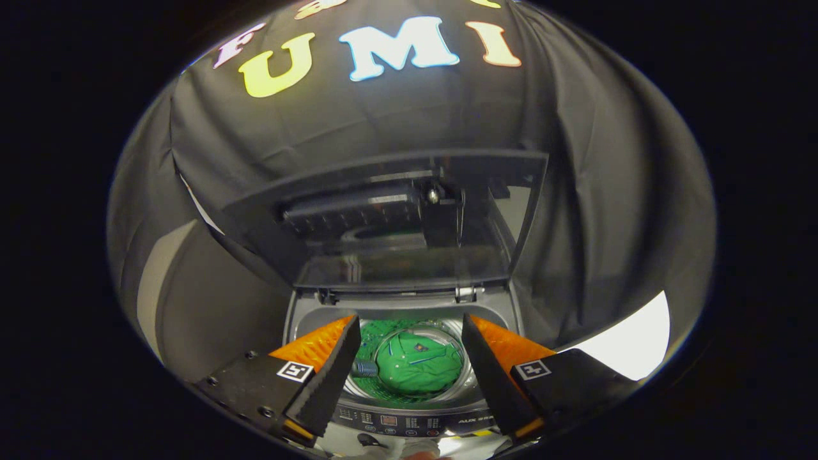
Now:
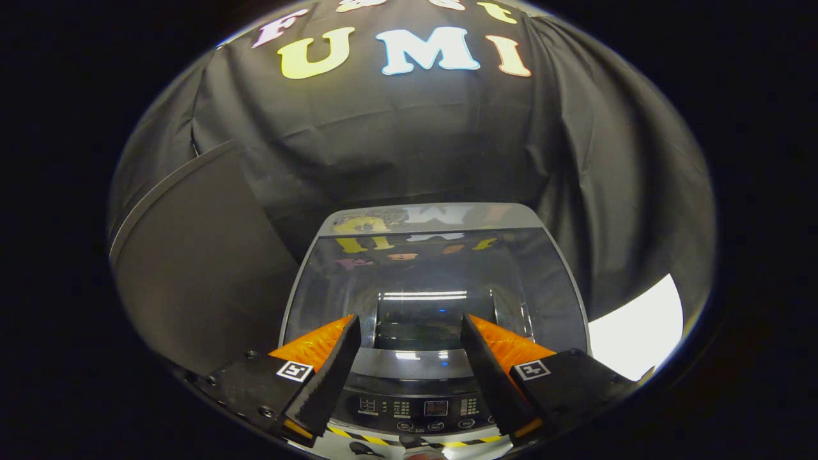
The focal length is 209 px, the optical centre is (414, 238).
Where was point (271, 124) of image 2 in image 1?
[250, 147]
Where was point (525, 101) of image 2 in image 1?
[516, 95]
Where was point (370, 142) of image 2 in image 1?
[349, 157]
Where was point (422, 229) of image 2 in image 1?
moved
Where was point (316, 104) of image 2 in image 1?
[288, 122]
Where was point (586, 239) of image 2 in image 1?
[581, 248]
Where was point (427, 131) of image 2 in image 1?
[406, 141]
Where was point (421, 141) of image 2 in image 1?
[401, 151]
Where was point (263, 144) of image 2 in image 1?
[246, 167]
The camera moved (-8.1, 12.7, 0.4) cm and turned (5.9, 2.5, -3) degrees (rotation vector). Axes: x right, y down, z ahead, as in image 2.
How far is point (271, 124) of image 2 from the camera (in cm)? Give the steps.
Same point in image 1: (250, 147)
Lens distortion: too large to triangulate
Depth by eye: about 53.5 cm
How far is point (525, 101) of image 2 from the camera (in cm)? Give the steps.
Same point in image 1: (516, 95)
Lens distortion: too large to triangulate
Depth by eye: about 58.1 cm
